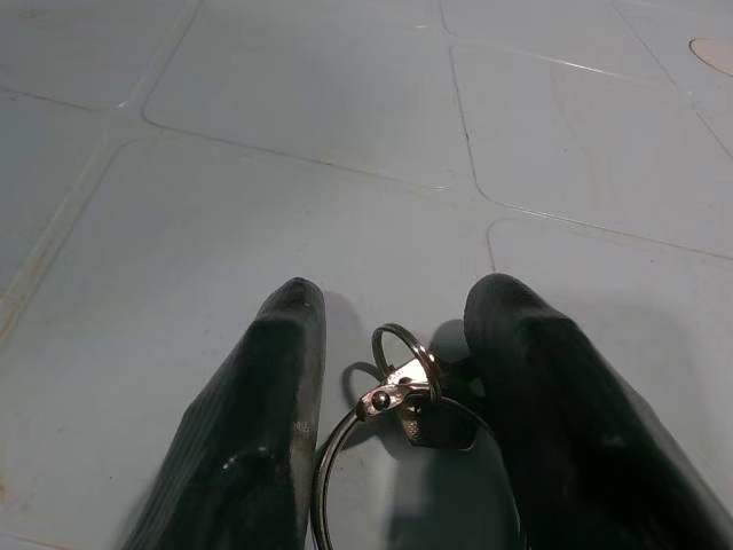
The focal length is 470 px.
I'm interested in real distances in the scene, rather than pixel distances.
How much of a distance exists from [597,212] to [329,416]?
110 mm

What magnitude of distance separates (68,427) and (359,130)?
0.376 ft

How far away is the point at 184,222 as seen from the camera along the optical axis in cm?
11.4

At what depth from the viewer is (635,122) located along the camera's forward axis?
0.19 m

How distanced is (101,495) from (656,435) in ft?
0.28

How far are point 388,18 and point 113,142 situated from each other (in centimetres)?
13.0

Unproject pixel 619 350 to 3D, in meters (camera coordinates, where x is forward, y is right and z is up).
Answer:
(0.118, 0.065, -0.021)

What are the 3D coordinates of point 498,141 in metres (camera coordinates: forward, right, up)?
(0.164, 0.048, 0.045)

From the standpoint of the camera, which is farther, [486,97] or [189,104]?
[486,97]

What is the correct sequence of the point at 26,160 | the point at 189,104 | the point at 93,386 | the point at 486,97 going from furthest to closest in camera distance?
the point at 486,97
the point at 189,104
the point at 26,160
the point at 93,386

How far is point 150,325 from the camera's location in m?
0.10

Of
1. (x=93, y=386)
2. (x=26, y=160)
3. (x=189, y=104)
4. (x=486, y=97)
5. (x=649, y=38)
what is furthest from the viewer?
(x=649, y=38)

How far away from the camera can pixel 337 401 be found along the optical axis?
0.10m

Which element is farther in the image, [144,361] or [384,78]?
[384,78]

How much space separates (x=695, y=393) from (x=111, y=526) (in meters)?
0.13

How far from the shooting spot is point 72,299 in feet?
0.34

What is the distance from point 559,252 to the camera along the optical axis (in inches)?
5.33

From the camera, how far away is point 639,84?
0.20m

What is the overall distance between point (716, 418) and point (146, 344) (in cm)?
13.4

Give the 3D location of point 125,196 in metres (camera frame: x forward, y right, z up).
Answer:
(0.117, -0.060, 0.018)

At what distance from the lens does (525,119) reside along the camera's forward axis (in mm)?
175

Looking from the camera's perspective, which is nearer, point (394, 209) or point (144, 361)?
point (144, 361)

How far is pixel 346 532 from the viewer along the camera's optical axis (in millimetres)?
84
